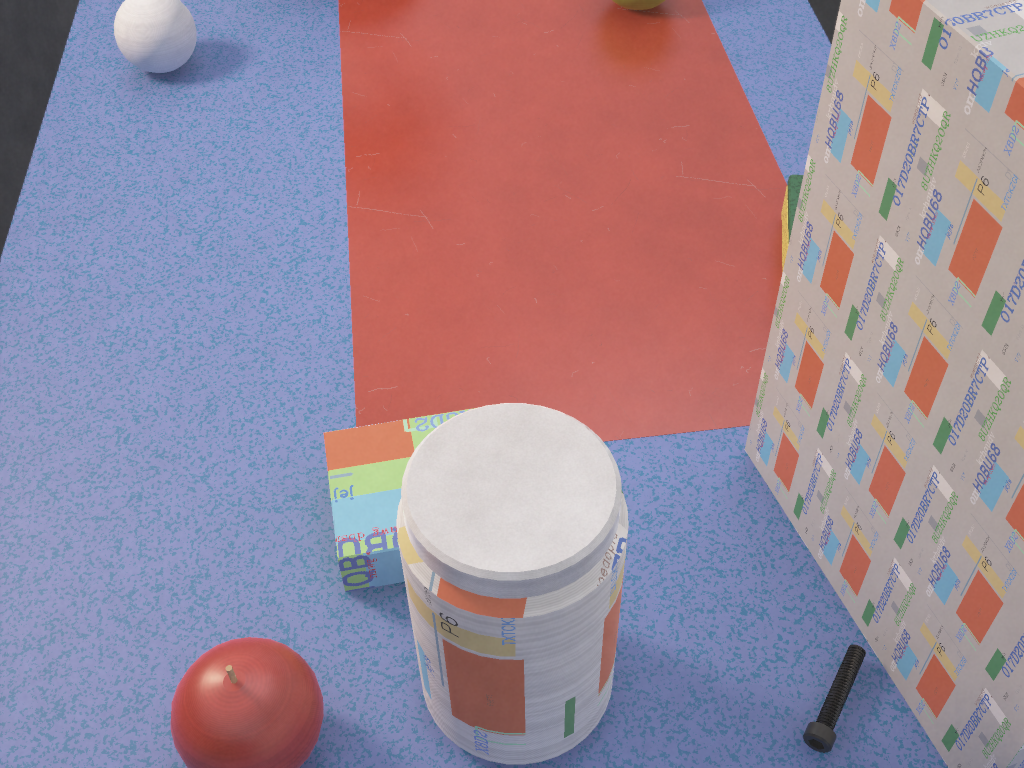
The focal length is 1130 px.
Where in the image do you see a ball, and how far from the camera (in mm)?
(155,34), 785 mm

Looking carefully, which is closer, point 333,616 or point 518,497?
point 518,497

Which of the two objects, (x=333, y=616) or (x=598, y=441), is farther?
(x=333, y=616)

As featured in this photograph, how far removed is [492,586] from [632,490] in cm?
20.6

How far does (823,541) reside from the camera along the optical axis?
52.1 cm

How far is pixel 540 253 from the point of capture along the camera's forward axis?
0.685 meters

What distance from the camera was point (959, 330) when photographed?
380 millimetres

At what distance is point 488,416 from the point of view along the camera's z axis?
0.411m

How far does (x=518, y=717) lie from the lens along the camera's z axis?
1.421 ft

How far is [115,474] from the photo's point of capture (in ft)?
1.896

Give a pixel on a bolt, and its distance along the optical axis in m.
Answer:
(834, 702), 0.477 m

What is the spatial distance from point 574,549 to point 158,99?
571 millimetres

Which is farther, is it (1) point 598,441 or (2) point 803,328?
(2) point 803,328

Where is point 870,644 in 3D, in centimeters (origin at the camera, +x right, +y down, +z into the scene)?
(16.0, 11.6, 50.4)

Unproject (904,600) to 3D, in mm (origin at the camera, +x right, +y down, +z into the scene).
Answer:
(161, 89, 464)

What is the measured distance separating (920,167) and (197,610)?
36.4 centimetres

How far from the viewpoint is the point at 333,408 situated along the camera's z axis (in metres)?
0.605

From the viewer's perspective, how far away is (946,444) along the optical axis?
1.329 feet

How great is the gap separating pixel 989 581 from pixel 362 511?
0.882 ft
